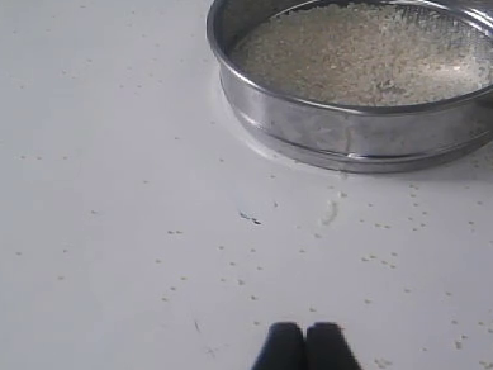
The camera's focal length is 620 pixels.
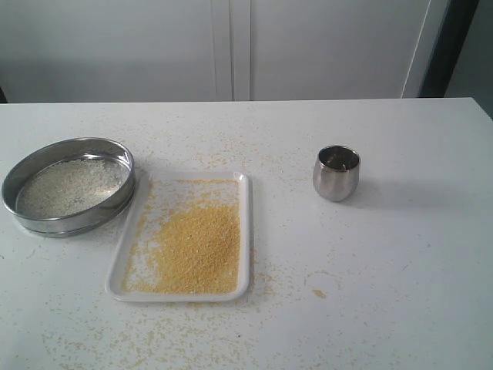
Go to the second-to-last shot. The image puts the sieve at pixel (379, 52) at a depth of 43.1 centimeters.
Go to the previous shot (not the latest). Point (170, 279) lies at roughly 30.6 centimeters from the camera.
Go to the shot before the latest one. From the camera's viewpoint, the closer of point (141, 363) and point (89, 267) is point (141, 363).
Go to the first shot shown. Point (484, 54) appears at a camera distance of 42.9 centimeters.
